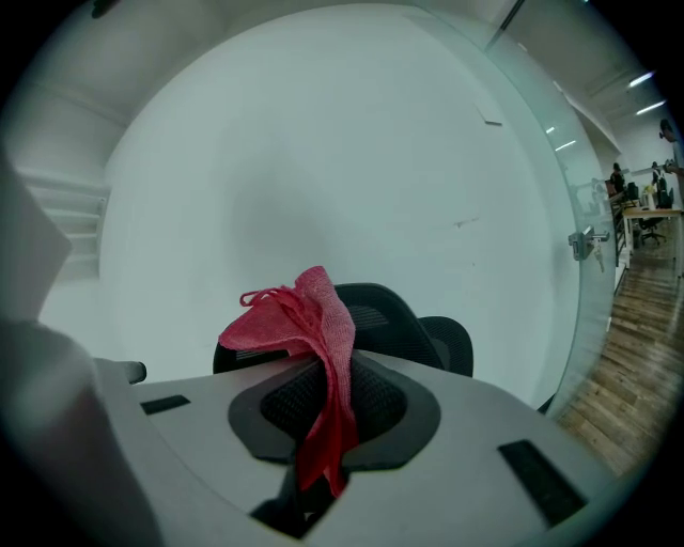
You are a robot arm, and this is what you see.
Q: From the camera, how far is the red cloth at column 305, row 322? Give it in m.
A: 0.099
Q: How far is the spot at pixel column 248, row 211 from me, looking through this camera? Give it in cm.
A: 34.6
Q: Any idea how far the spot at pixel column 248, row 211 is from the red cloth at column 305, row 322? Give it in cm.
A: 36.5
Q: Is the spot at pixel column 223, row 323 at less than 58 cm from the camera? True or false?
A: True
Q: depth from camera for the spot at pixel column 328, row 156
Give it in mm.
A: 322
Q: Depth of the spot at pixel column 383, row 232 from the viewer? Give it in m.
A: 0.329
